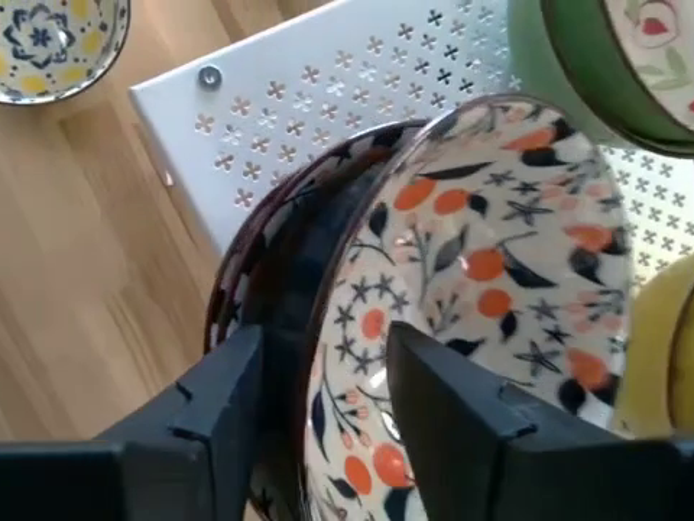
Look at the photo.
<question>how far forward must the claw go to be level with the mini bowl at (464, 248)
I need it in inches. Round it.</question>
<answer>2 inches.</answer>
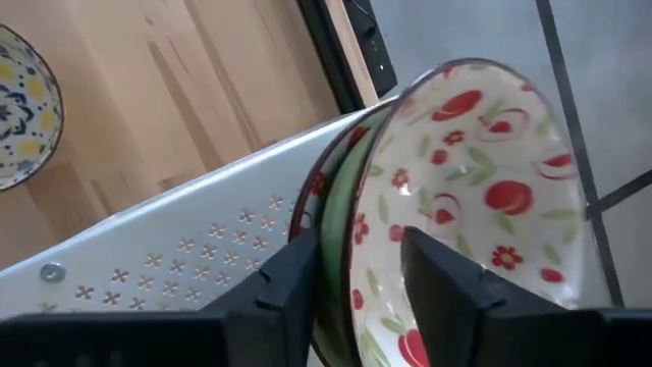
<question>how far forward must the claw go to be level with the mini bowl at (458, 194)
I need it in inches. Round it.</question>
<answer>2 inches.</answer>
